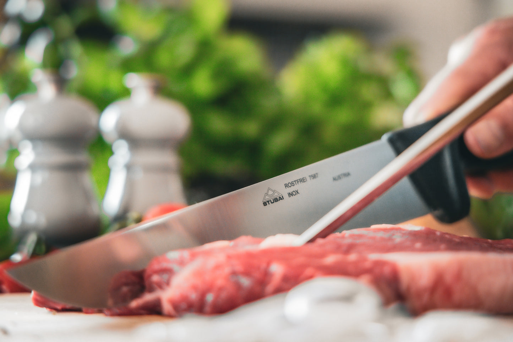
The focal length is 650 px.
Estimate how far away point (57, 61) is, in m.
0.47
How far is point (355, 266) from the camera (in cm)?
26.6
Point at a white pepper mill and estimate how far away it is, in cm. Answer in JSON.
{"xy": [52, 164], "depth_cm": 43.9}
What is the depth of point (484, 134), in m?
0.33
